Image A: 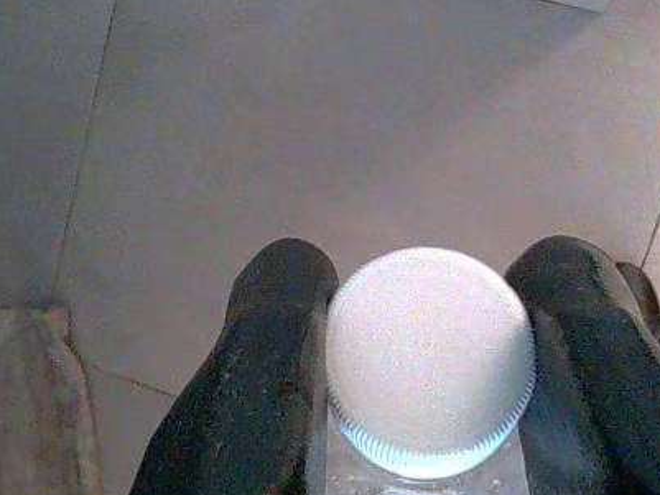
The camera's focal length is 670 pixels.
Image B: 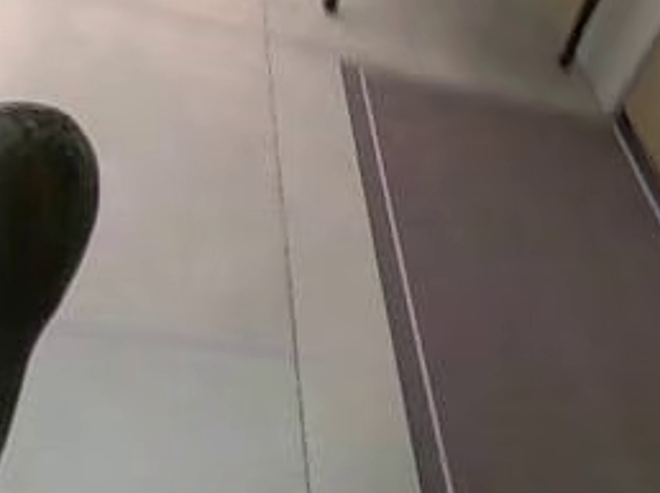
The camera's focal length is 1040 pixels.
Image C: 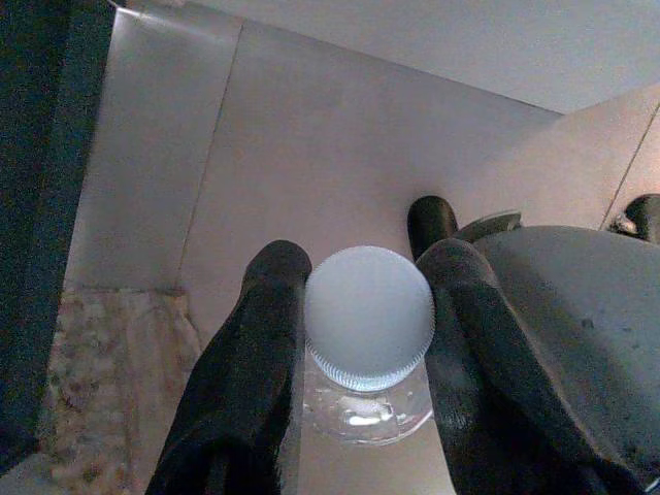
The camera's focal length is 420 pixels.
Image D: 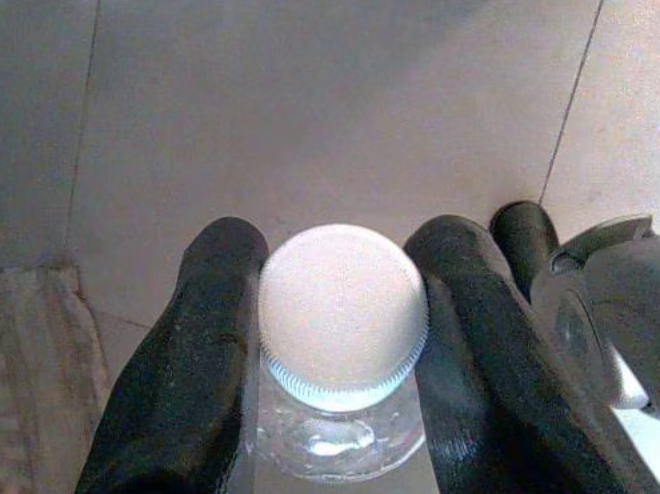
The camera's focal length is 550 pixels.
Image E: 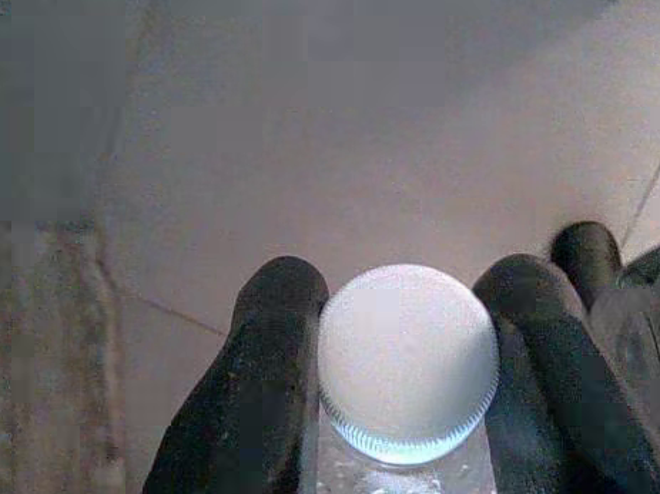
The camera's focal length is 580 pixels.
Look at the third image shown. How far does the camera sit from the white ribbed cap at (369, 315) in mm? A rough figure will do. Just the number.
83
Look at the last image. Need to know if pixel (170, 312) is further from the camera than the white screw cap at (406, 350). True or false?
True
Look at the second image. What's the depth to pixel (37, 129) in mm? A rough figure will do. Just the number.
95
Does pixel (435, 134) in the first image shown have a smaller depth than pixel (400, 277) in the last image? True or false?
False
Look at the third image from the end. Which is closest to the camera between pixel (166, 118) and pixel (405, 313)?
pixel (405, 313)
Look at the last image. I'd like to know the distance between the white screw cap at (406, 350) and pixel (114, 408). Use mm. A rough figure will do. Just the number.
701
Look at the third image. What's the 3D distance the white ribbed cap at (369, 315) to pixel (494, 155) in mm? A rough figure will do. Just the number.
565
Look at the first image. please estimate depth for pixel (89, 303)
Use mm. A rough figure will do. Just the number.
738
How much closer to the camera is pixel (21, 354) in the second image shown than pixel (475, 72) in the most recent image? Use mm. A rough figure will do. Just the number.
504
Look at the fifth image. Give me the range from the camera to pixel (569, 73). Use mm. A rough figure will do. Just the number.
583
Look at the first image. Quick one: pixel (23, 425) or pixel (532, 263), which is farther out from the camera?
pixel (23, 425)
